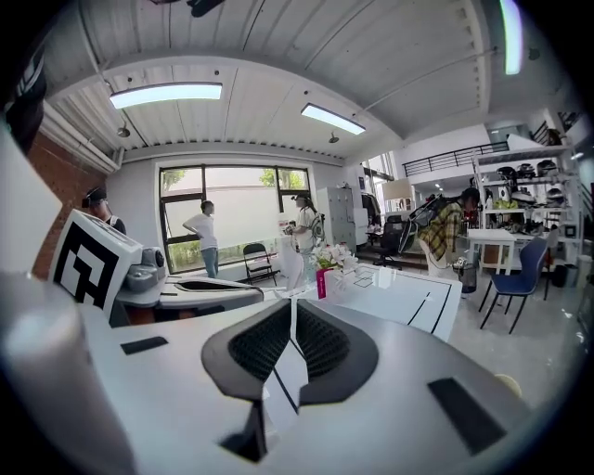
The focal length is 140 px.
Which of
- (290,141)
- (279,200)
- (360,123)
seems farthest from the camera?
(279,200)

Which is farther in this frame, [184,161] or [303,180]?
[303,180]

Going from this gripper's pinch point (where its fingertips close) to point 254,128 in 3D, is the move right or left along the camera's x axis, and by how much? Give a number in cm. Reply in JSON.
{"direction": "left", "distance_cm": 69.4}

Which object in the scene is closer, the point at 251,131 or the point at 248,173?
the point at 251,131

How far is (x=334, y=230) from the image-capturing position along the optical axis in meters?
3.331

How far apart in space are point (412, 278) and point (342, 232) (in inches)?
117.54

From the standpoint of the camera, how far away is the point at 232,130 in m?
2.083

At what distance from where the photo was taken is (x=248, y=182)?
10.064 feet

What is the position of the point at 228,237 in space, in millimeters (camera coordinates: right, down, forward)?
(-1391, 85, 2875)

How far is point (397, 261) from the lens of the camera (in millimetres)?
2523

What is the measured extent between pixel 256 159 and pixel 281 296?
3.036 m

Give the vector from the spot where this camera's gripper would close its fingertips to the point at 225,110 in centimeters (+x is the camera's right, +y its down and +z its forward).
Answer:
(-100.7, -188.2, 146.1)

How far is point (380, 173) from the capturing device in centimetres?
436.7

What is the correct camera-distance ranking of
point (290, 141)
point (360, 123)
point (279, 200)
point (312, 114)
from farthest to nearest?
point (279, 200)
point (290, 141)
point (360, 123)
point (312, 114)

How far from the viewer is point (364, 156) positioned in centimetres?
331.6

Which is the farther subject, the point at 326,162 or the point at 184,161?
the point at 326,162

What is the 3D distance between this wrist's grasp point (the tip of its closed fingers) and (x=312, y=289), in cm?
58.8

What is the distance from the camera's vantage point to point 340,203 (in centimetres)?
341.2

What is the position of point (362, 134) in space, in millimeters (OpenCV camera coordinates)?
(1529, -2222, 2559)

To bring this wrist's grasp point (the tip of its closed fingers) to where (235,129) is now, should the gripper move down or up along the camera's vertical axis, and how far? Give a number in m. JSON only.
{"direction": "up", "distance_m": 1.921}

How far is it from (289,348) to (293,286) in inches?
16.98

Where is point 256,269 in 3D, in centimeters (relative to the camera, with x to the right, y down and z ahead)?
(-66.1, 63.7, 244.1)

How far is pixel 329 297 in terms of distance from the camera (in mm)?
514

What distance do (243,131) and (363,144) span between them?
2847 mm

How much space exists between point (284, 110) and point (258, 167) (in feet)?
5.110

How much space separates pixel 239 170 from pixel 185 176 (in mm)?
1207

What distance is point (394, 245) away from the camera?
90.22 inches
